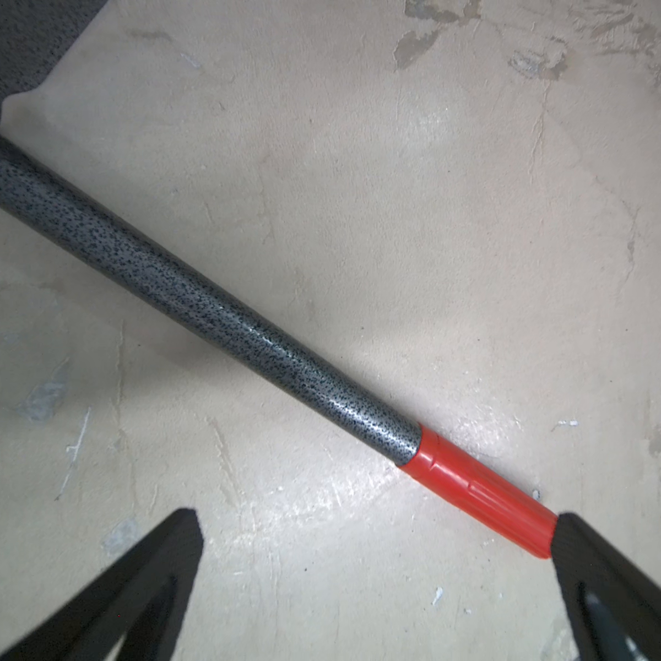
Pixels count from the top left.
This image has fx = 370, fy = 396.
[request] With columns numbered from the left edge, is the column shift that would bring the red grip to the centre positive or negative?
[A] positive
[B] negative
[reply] [B] negative
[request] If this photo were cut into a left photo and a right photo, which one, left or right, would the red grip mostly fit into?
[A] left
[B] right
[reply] [B] right
